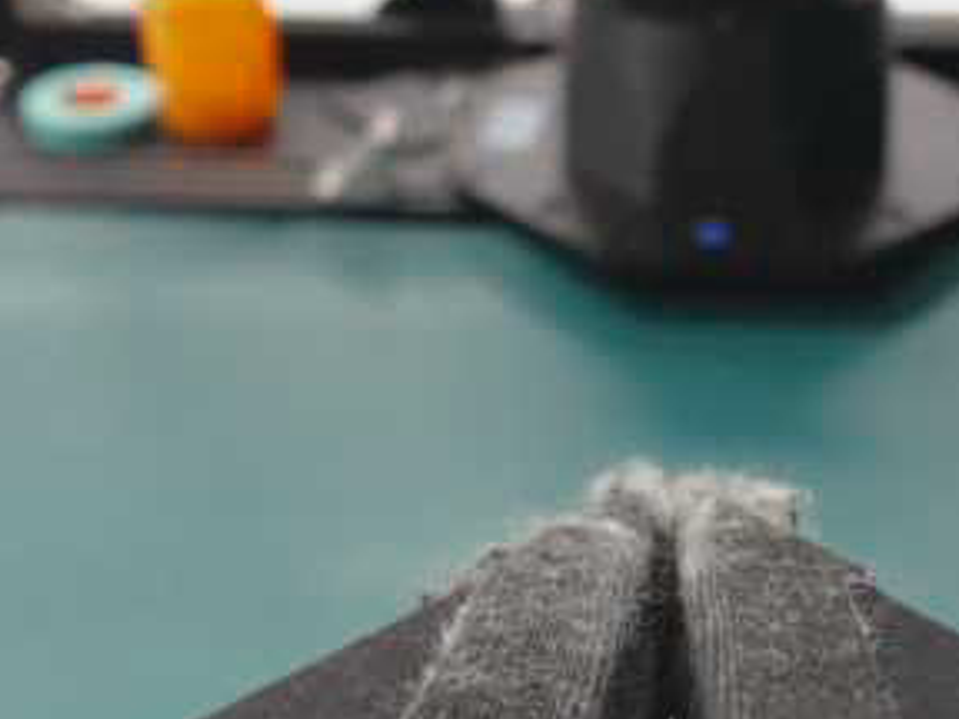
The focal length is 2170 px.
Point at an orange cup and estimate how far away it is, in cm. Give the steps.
Pixel: (208, 38)
Edges: (145, 55), (277, 43)
Size in the image = √((277 − 145)² + (55 − 43)²) = 133 px
Physical size ≈ 5.2 cm
Depth = focal length × physical size ÷ size in the image = 2170 × 5.2 ÷ 133 = 84.8 cm
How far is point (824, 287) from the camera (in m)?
0.767
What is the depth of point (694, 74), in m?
0.746
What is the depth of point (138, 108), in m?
0.869
